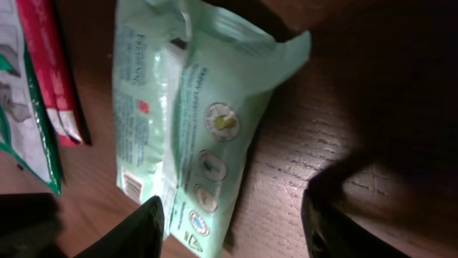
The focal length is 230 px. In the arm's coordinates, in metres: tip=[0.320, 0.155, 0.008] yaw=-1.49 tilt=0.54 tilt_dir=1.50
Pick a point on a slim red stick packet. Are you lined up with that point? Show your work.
Slim red stick packet: at (59, 102)
Where the gripper would land: (228, 210)
Gap right in the image ≈ -0.148 m
Gap up in the image ≈ 0.024 m
Image right, in the arm's axes = (cos(yaw), sin(yaw)) = (cos(-1.49), sin(-1.49)) = (0.081, -0.997)
Image up, in the arm's axes = (-sin(yaw), cos(yaw)) = (0.997, 0.081)
Move = gap right × image right + gap up × image up = -0.148 × (0.081, -0.997) + 0.024 × (0.997, 0.081) = (0.012, 0.149) m
Target = tip + move = (0.320, 0.155) + (0.012, 0.149) = (0.332, 0.304) m
Length of the move = √(0.012² + 0.149²) = 0.149 m
Lined up (within 0.02 m)? 0.149 ≥ 0.02, so no
